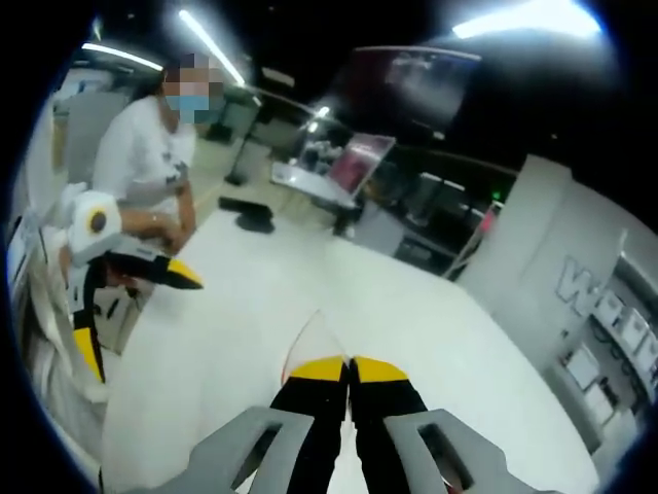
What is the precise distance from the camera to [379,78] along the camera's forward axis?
571 mm

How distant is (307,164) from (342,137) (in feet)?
2.667

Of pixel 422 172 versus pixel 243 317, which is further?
pixel 422 172

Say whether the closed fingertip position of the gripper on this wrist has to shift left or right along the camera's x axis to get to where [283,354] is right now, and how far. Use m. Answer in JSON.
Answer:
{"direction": "left", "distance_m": 0.084}

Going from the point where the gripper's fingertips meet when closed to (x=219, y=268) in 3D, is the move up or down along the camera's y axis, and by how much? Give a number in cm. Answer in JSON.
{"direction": "up", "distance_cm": 3.6}

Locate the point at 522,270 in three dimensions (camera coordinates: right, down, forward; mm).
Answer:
(2020, 153, 1824)

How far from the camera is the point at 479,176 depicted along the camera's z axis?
9.065ft

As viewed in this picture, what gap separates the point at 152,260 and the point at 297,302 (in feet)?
0.776

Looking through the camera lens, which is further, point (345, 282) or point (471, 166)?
point (471, 166)

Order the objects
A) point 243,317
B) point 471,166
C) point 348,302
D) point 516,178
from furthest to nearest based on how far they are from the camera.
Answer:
point 471,166
point 516,178
point 348,302
point 243,317

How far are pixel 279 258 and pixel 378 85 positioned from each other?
657 millimetres

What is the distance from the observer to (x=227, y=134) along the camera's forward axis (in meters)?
2.940

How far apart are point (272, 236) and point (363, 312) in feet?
0.925

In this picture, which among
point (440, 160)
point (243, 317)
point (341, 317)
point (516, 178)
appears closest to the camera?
point (243, 317)

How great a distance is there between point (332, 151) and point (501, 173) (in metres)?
2.864

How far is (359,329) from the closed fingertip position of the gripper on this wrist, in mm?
255

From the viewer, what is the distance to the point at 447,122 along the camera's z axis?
0.449 meters

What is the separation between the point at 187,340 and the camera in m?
0.191

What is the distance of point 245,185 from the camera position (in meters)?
3.375

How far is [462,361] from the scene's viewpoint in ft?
1.384

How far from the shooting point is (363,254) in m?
0.726

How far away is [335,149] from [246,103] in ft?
6.064

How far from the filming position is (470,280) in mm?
2380

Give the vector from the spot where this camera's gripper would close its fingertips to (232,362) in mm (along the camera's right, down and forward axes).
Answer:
(-132, 63, 75)

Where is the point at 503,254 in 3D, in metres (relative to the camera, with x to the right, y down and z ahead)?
(1.910, -0.020, 2.079)

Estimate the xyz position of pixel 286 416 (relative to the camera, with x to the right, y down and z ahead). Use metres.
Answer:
(-0.017, 0.049, 0.052)

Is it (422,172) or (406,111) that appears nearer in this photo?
(406,111)
